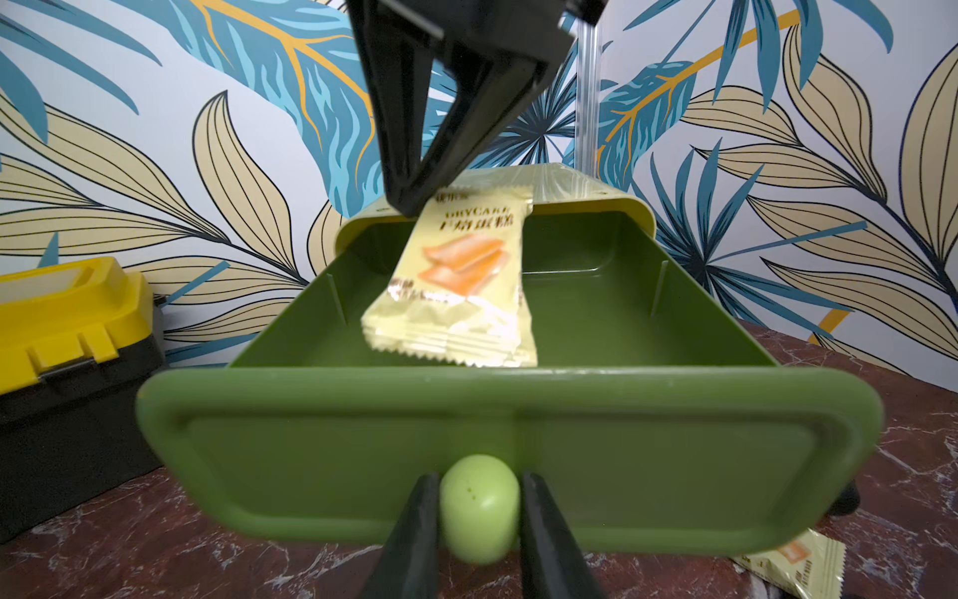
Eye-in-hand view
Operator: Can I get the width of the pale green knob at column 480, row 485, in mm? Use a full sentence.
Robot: Edge to edge, the pale green knob at column 480, row 485 spans 19 mm.
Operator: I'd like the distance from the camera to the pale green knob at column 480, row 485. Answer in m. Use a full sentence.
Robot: The pale green knob at column 480, row 485 is at a depth of 0.082 m.
